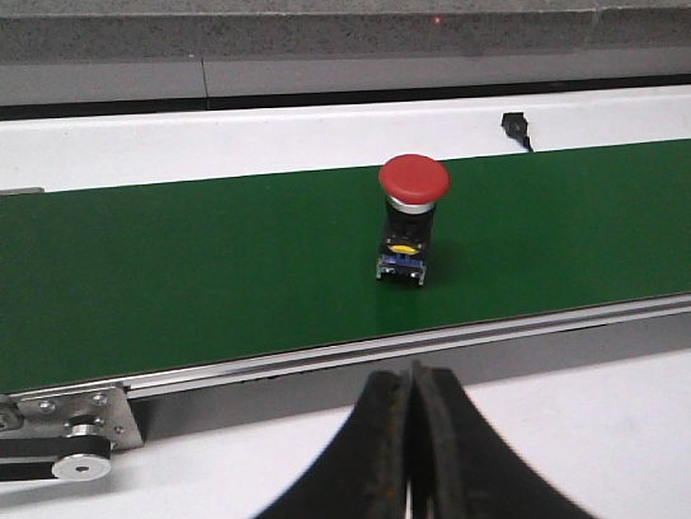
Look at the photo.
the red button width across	4 cm
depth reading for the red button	33 cm
